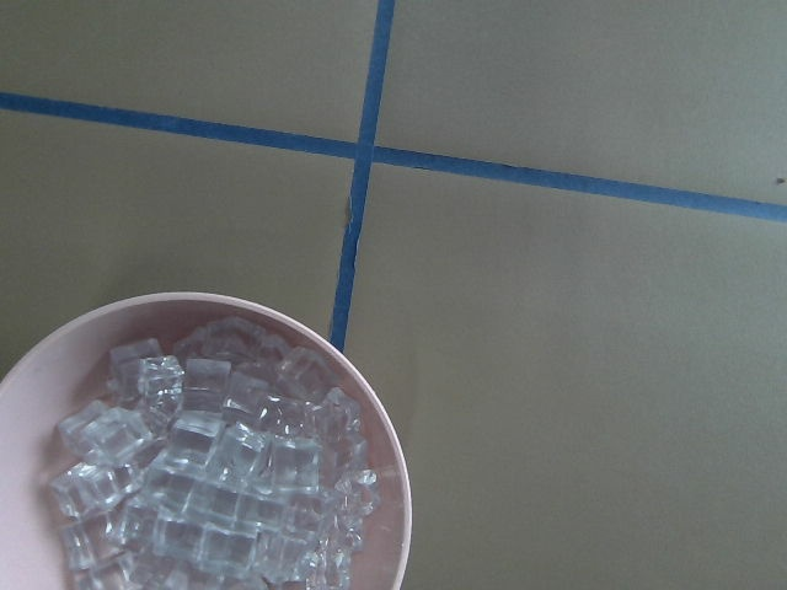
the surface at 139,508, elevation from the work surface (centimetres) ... 6
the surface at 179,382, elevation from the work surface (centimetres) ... 6
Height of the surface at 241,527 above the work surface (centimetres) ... 6
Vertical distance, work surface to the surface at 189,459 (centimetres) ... 6
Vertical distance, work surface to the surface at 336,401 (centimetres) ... 5
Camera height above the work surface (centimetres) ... 35
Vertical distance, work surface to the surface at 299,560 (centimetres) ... 5
